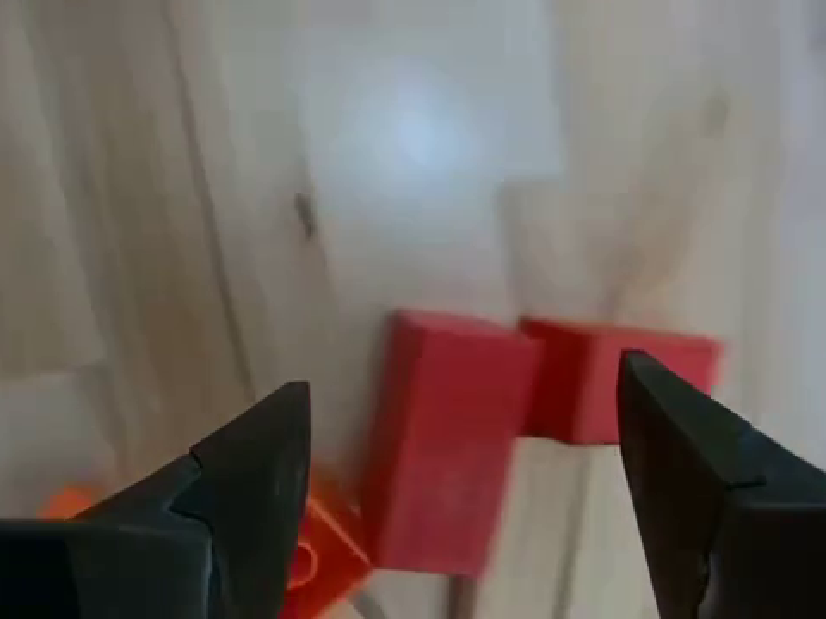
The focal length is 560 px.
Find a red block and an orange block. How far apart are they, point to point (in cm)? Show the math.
Red block: pixel (463, 361), depth ≈ 12.6 cm
Orange block: pixel (329, 568), depth ≈ 13.0 cm
Gap across the image ≈ 5.7 cm
Depth gap = 13.0 − 12.6 = 0.4 cm
Straight-line distance = √(gap across the image² + depth gap²) = √(5.7² + 0.4²) = 5.7 cm
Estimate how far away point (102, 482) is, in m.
0.15
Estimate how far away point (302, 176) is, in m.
0.14
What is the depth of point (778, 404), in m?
0.17
